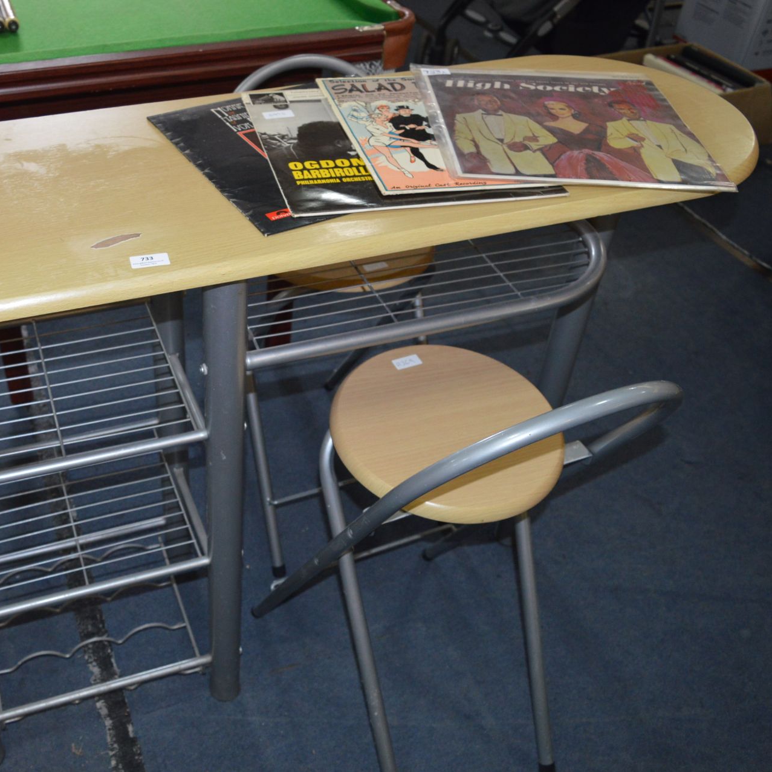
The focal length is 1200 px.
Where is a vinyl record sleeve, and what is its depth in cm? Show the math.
Pixel: (340, 162)
Edge pixels: (247, 112), (565, 193)
Size in pixels = sqrt((565 - 247)^2 + (193 - 112)^2) = 328 px
True size: about 35.2 cm
Distance = focal length * true size / size in pixels = 1200 * 35.2 / 328 = 128.8 cm
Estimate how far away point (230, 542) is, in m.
1.473
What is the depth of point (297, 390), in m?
2.196
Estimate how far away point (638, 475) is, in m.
2.035
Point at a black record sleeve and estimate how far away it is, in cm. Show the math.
Pixel: (232, 160)
Edge pixels: (185, 109), (292, 228)
Size in pixels = sqrt((292 - 185)^2 + (228 - 109)^2) = 160 px
True size: about 17.5 cm
Distance = focal length * true size / size in pixels = 1200 * 17.5 / 160 = 131.2 cm
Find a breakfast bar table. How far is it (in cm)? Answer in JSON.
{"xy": [63, 259], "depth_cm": 117.2}
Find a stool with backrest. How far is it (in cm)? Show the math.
Pixel: (313, 281)
Edge pixels: (280, 574), (346, 63)
Size in pixels = sqrt((346 - 280)^2 + (574 - 63)^2) = 515 px
True size: about 72.0 cm
Distance = focal length * true size / size in pixels = 1200 * 72.0 / 515 = 167.8 cm
